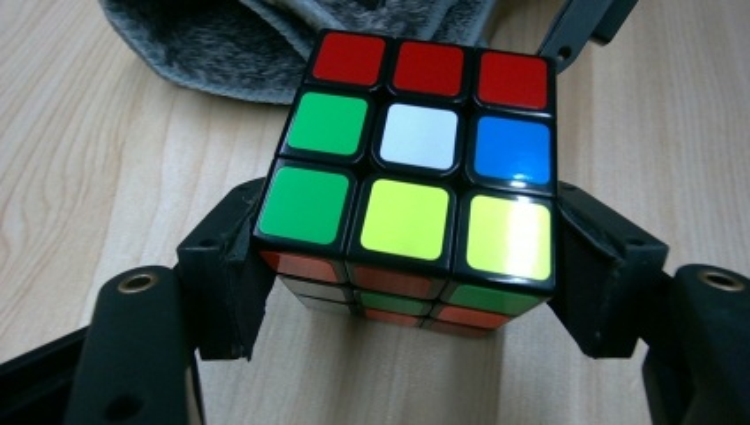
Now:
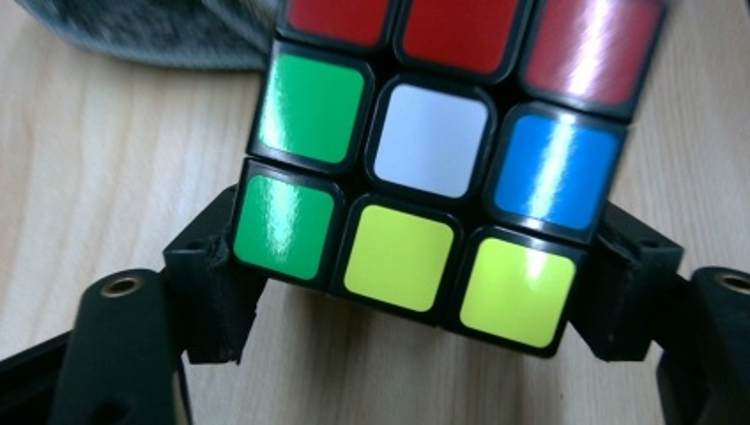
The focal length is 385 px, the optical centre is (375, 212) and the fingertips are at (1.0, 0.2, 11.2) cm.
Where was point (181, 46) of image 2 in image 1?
[265, 84]
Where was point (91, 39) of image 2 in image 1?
[187, 77]
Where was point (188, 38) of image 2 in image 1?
[271, 78]
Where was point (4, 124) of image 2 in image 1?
[99, 148]
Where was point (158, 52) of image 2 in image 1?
[244, 88]
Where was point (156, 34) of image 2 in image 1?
[243, 74]
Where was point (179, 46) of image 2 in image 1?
[263, 84]
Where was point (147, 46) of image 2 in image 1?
[235, 84]
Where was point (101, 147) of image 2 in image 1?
[178, 173]
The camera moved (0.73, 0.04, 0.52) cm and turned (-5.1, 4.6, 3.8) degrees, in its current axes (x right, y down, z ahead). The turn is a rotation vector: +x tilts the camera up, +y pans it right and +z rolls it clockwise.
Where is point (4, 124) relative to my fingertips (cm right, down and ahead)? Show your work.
In image 1: (99, 148)
Lens distortion: small
With the camera's turn undone = (99, 148) rotated by (5.1, -4.6, -3.8) degrees = (38, 128)
Parallax in x = 38 - 4 = 34 px
Pixels from centre = 38 - 375 = -337 px
Depth = (focal length × move right - pixels from centre × move ahead) / parallax = (385 × 0.73 - (-337) × 0.52) / 34 = (281.05 - (-175.24)) / 34 = 456.29 / 34 = 13.4 cm
Right of the camera = (x - centre x) × depth / focal length = (4 - 375) × 13.4 / 385 = -12.9 cm
Down from the camera = (y - centre y) × depth / focal length = (124 - 212) × 13.4 / 385 = -3.1 cm
Offset = (right, down, depth) - fingertips = (-12.9, -3.1, 13.4) - (1.0, 0.2, 11.2) = (-13.9, -3.3, 2.2) cm
Would the fingertips close on that exact spot? no
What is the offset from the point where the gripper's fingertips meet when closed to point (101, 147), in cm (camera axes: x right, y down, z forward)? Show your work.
In image 1: (178, 173)
Lens distortion: small
With the camera's turn undone = (178, 173) rotated by (5.1, -4.6, -3.8) degrees = (131, 150)
Parallax in x = 131 - 101 = 30 px
Pixels from centre = 131 - 375 = -244 px
Depth = (focal length × move right - pixels from centre × move ahead) / parallax = (385 × 0.73 - (-244) × 0.52) / 30 = (281.05 - (-126.88)) / 30 = 407.93 / 30 = 13.6 cm
Right of the camera = (x - centre x) × depth / focal length = (101 - 375) × 13.6 / 385 = -9.7 cm
Down from the camera = (y - centre y) × depth / focal length = (147 - 212) × 13.6 / 385 = -2.3 cm
Offset = (right, down, depth) - fingertips = (-9.7, -2.3, 13.6) - (1.0, 0.2, 11.2) = (-10.7, -2.5, 2.4) cm
Would the fingertips close on that exact spot? no
